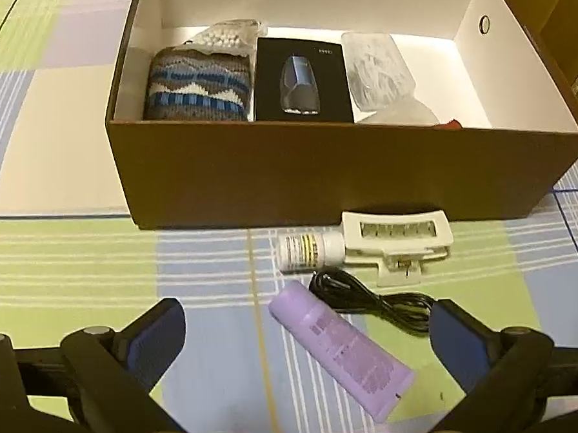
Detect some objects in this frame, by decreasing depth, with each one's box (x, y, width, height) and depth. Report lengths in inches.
- clear plastic container: [341, 32, 75, 79]; 17.8 in
- blue knitted fabric: [144, 46, 107, 75]; 15.7 in
- black product box: [254, 38, 100, 86]; 15.6 in
- black coiled cable: [309, 269, 126, 67]; 13.0 in
- purple squeeze tube: [269, 281, 146, 142]; 11.9 in

